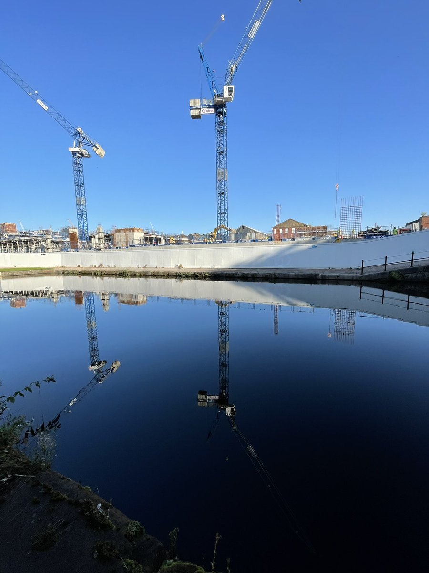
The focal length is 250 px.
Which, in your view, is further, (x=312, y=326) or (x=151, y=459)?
(x=312, y=326)

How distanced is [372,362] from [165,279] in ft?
53.8

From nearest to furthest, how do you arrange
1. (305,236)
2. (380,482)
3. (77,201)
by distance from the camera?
(380,482) < (305,236) < (77,201)

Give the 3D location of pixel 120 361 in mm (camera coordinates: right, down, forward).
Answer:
(-1849, 1474, 4832)

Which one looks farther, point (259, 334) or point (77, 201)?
point (77, 201)

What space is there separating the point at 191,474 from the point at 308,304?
8.02m

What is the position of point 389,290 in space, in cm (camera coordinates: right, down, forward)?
(843, 17, 1187)

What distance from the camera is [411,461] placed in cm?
233

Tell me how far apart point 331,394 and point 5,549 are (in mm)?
3526

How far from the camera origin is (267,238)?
23.7 m

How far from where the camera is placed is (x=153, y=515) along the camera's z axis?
1.89 m

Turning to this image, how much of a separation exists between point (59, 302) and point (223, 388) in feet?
32.7

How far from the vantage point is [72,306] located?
992 cm

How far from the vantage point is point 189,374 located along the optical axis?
4.25 m

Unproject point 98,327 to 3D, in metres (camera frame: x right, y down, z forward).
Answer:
(-3.38, 1.19, 7.16)

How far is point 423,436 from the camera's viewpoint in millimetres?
2656

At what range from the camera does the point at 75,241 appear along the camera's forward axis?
36.4 metres

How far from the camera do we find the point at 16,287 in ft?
52.5

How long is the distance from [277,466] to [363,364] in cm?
302

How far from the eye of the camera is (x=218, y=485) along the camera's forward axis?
212 centimetres

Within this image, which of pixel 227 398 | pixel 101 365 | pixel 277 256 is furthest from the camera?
pixel 277 256

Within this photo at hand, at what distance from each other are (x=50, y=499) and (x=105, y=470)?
641 millimetres

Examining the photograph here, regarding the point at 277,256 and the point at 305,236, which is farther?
the point at 305,236
